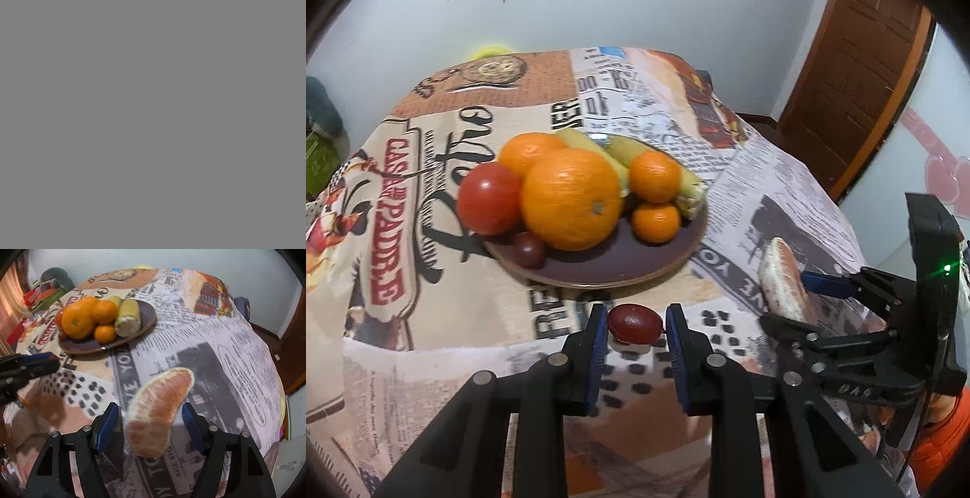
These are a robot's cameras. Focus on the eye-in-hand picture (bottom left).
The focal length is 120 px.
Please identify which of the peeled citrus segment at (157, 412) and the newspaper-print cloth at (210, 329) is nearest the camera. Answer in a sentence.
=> Pretty sure it's the peeled citrus segment.
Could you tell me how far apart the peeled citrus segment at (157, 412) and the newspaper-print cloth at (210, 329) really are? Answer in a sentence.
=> That's roughly 16.6 centimeters.
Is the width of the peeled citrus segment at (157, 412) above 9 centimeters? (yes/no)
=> No.
